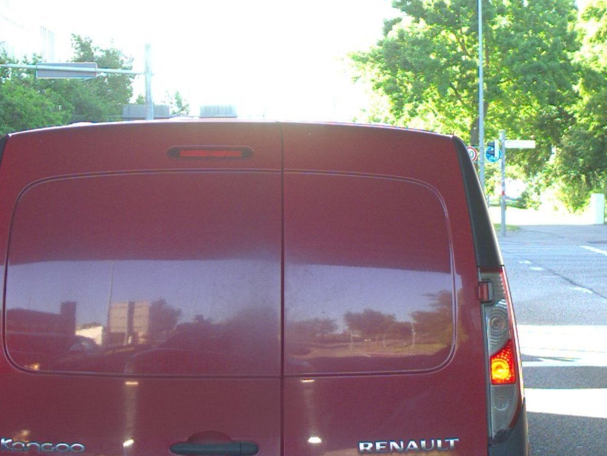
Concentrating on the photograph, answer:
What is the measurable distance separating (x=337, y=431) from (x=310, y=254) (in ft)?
1.56

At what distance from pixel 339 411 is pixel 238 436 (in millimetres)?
276

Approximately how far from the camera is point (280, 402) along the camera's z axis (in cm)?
507

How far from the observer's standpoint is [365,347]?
199 inches

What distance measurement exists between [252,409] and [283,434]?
0.11m

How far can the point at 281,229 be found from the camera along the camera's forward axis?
512cm

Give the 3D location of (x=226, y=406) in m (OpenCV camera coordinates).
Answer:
(-0.20, 0.47, 5.09)

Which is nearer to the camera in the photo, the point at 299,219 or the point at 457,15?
the point at 299,219

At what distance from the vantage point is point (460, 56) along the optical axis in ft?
239

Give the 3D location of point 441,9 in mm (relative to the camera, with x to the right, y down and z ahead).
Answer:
(5367, -8432, 74228)

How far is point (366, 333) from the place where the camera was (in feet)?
16.7

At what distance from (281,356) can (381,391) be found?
285 millimetres

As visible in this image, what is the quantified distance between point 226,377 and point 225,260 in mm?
311

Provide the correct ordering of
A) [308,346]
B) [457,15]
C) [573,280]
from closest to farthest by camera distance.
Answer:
[308,346], [573,280], [457,15]

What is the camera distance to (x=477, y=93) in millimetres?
75142

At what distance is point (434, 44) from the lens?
73.1 meters

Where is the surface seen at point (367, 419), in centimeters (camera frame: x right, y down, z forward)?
(17, 51, 510)

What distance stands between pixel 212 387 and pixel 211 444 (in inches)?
5.9

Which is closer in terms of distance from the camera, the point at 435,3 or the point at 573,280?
the point at 573,280

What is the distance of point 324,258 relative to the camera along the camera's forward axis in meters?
5.09

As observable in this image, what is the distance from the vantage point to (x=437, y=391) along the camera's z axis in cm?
510

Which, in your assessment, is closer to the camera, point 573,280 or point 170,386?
point 170,386

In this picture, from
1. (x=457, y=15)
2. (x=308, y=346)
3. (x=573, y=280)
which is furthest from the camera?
(x=457, y=15)
